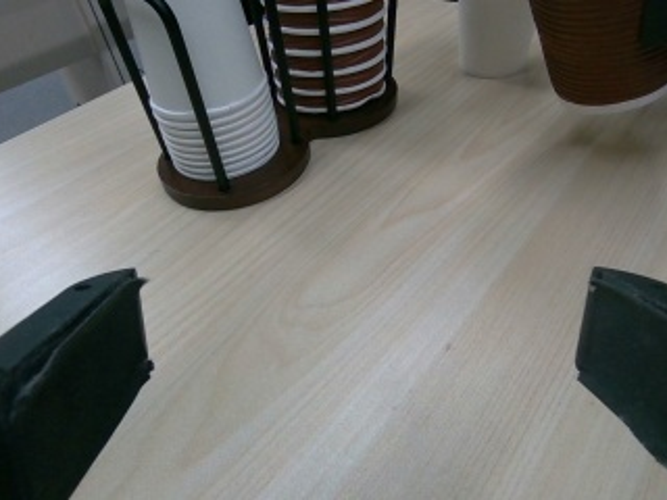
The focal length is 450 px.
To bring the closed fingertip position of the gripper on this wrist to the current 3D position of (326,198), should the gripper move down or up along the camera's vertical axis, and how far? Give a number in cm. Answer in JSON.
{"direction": "up", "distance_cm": 4.0}

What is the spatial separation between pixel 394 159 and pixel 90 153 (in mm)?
241

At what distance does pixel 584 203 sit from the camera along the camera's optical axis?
0.861 feet

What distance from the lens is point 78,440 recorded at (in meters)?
0.067

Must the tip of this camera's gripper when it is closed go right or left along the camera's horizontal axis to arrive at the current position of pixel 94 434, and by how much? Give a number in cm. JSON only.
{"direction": "left", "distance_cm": 4.5}

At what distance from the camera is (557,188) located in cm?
27.3

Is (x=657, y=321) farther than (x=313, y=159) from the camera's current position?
No

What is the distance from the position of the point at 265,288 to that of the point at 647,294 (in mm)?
187

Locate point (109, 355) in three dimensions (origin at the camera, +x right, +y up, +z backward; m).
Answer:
(-0.037, -0.017, -0.074)

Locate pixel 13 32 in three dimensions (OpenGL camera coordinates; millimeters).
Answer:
(-904, 616, -1252)

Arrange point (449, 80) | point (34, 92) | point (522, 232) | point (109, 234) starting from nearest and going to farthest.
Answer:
point (522, 232), point (109, 234), point (449, 80), point (34, 92)

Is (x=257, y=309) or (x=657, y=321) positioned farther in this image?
(x=257, y=309)

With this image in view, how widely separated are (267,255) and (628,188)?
0.704 feet

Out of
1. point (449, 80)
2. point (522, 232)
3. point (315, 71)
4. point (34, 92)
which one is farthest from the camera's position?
point (34, 92)

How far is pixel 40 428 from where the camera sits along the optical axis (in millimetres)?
59

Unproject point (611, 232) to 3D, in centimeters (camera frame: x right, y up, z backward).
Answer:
(14.9, 0.9, -24.4)

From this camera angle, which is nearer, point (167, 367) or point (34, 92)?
point (167, 367)

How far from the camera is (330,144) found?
32.9 cm

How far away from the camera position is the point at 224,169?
0.282m

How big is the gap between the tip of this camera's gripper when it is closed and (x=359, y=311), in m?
0.110

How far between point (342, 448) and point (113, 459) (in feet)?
0.303

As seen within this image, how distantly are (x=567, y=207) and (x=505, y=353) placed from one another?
0.111 m

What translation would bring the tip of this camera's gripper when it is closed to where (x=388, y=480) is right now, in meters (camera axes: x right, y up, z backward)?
(0.013, -0.077, -0.052)

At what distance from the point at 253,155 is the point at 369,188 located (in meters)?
0.077

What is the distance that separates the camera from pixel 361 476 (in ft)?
0.549

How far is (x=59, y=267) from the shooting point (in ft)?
0.864

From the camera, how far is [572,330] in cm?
20.3
